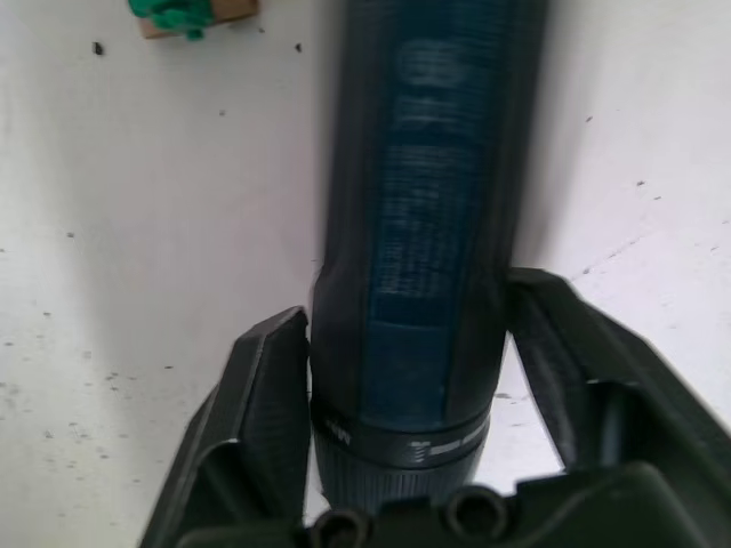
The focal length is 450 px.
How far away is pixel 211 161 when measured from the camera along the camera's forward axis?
0.323 ft

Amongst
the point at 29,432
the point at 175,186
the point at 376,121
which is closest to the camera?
the point at 376,121

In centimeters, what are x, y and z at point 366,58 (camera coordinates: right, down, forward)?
(0.0, -3.5, 7.3)

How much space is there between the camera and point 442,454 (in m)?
0.09

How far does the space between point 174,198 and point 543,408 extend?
8.9 cm

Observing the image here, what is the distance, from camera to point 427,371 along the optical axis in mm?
83

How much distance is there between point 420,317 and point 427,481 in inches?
1.40

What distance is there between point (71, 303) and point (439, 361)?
3.89 inches

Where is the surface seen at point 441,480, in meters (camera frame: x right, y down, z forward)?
(0.016, 0.043, 0.091)

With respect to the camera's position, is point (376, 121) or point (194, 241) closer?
point (376, 121)

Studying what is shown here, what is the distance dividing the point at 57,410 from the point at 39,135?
0.08m

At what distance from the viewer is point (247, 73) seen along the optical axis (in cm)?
9.1

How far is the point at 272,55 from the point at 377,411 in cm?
7.3

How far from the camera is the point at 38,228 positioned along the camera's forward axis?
110 mm

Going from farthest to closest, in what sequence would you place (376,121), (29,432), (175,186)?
(29,432), (175,186), (376,121)

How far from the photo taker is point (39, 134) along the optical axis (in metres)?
0.10

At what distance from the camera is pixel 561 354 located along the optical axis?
0.233 feet

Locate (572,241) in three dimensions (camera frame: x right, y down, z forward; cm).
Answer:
(4.8, -0.7, 10.2)

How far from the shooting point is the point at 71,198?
0.349 ft

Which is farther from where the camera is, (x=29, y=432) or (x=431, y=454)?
(x=29, y=432)

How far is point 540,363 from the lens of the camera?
8.0 centimetres

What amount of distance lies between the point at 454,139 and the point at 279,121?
3.9 centimetres
